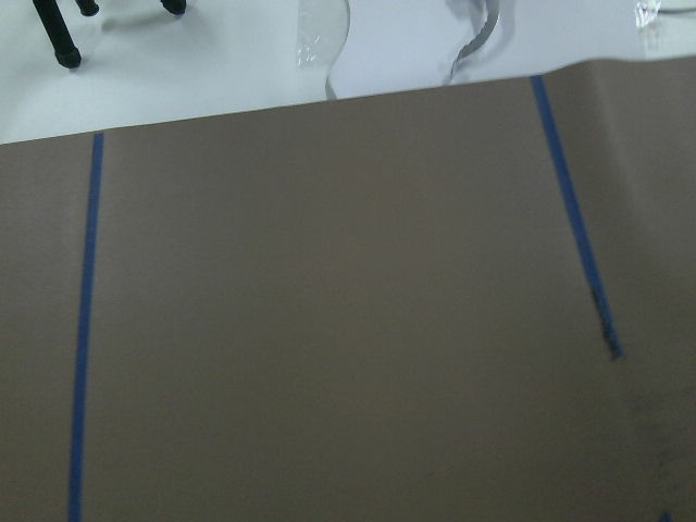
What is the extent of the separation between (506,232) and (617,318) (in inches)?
3.98

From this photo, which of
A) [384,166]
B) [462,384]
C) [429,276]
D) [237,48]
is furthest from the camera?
[237,48]

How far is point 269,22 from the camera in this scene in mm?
605

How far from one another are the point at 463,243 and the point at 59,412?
345 millimetres

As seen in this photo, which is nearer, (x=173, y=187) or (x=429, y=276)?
(x=429, y=276)

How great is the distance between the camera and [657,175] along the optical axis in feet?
1.305

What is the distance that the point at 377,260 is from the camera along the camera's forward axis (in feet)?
1.319

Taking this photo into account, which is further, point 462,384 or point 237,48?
point 237,48

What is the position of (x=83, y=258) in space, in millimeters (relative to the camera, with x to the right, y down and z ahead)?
(-227, -5, 433)

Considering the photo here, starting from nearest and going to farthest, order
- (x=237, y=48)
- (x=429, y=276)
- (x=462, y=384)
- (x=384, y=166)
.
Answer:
1. (x=462, y=384)
2. (x=429, y=276)
3. (x=384, y=166)
4. (x=237, y=48)

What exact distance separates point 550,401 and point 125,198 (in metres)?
0.383

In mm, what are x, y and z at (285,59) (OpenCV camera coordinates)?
(-73, -238, 588)

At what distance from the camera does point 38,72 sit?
0.621 metres

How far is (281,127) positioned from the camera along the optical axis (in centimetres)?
44.8

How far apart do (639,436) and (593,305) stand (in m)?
0.094

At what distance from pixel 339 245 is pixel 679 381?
0.264 meters

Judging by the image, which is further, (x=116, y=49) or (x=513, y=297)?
(x=116, y=49)

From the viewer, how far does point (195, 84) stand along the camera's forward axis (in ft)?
1.926

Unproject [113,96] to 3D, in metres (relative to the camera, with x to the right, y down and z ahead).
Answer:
(-0.277, -0.198, 0.596)

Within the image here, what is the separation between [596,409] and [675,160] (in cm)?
20.8

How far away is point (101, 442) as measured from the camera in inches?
15.17

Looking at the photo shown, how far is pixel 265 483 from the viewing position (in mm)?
364

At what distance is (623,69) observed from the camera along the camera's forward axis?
0.428 meters
